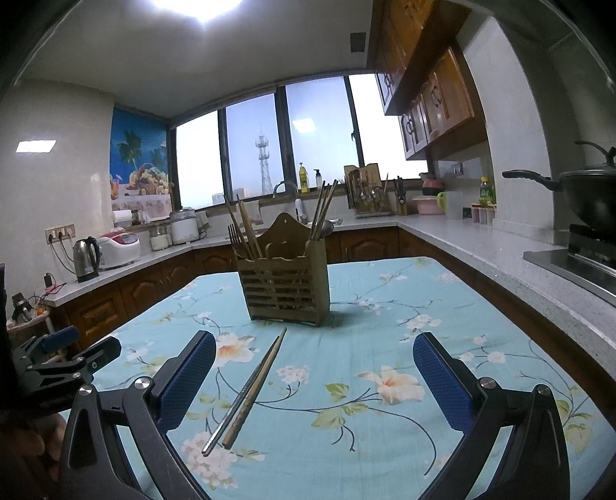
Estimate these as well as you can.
**Question:** Identify the one closer to the camera: the spot at pixel (377, 417) or the spot at pixel (378, 126). Answer in a sentence.
**Answer:** Of the spot at pixel (377, 417) and the spot at pixel (378, 126), the shallower in depth is the spot at pixel (377, 417).

**Question:** camera to the spot at pixel (299, 179) distance pls
Answer in a sentence.
**Answer:** Seen from the camera, the spot at pixel (299, 179) lies at a depth of 2.03 m.

**Question:** How far away does the spot at pixel (201, 393) sit from the point where this was shot? Answer in a sentence.
**Answer:** The spot at pixel (201, 393) lies at roughly 0.23 m from the camera.

**Question:** What distance is there between the spot at pixel (282, 125) and the spot at pixel (377, 417)? Answer in a sentence.
**Answer:** The spot at pixel (282, 125) and the spot at pixel (377, 417) sit about 2.33 m from each other.

